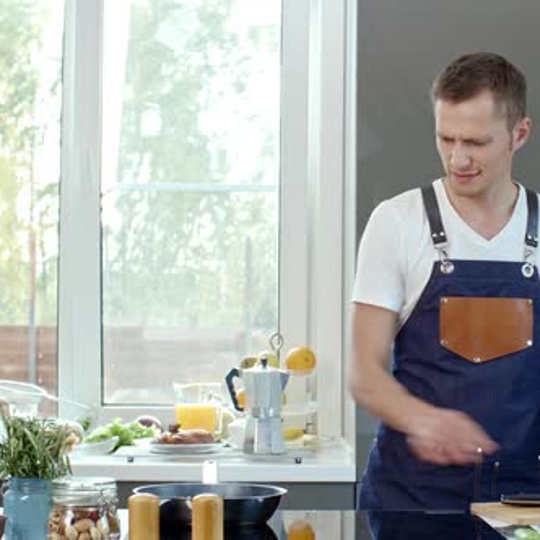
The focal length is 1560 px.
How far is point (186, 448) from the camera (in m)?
3.887
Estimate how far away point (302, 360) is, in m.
4.285
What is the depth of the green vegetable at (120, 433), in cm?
407.4
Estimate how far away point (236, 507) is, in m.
2.291
